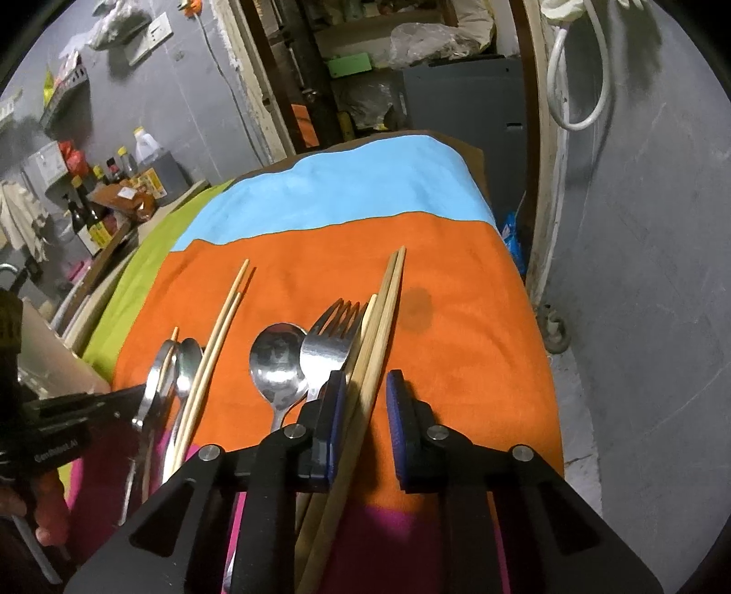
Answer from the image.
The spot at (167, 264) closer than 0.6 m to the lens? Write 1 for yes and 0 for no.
1

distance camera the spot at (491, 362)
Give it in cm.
12.4

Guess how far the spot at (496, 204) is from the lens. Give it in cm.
102.2

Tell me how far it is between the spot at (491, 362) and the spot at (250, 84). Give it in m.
0.734

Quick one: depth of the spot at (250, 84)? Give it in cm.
47.5

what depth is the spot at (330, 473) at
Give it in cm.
6.8

